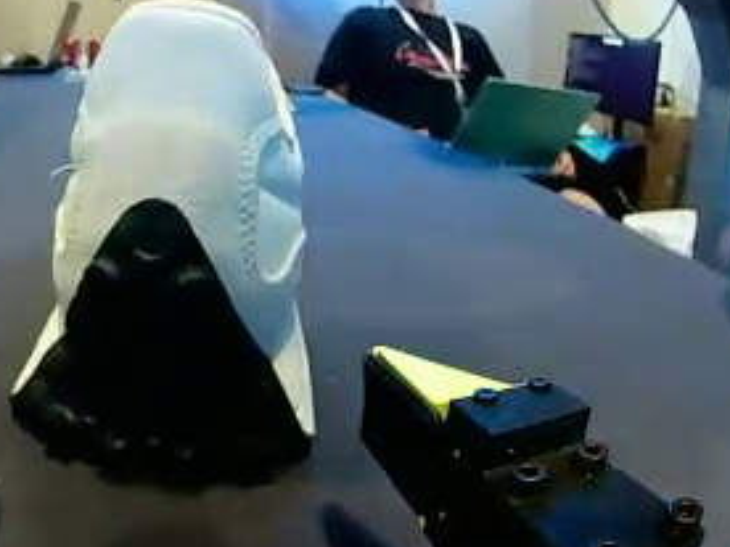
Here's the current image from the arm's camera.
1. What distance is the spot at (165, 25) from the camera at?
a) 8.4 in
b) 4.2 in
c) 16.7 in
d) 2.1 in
b
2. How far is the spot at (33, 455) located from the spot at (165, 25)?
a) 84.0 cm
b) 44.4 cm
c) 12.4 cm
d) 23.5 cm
c
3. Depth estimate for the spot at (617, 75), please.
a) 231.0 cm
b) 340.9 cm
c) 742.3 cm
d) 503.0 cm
a
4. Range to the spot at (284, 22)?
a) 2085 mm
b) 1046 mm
a
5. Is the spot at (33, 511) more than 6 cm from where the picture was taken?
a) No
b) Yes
b
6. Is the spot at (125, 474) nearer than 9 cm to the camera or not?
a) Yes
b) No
b
